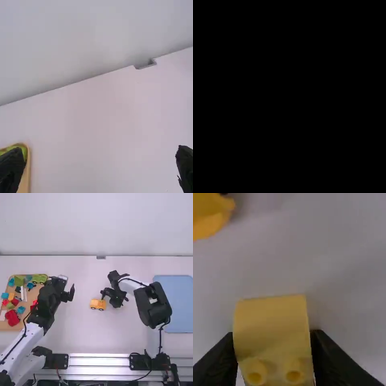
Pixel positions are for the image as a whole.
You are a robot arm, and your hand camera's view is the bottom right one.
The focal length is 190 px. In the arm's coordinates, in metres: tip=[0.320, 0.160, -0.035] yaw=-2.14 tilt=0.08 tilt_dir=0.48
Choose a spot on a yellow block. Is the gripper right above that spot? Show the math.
Yellow block: at (271, 323)
Where the gripper would land: (276, 341)
Gap right in the image ≈ 0.000 m
Gap up in the image ≈ 0.021 m
Image right, in the arm's axes = (cos(yaw), sin(yaw)) = (cos(-2.14), sin(-2.14)) = (-0.539, -0.842)
Image up, in the arm's axes = (-sin(yaw), cos(yaw)) = (0.842, -0.539)
Move = gap right × image right + gap up × image up = 0.000 × (-0.539, -0.842) + 0.021 × (0.842, -0.539) = (0.018, -0.011) m
New position = tip + move = (0.320, 0.160) + (0.018, -0.011) = (0.338, 0.149) m
Distance to move = √(0.018² + (-0.011)²) = 0.021 m
Lined up (within 0.02 m)? 0.021 ≥ 0.02, so no
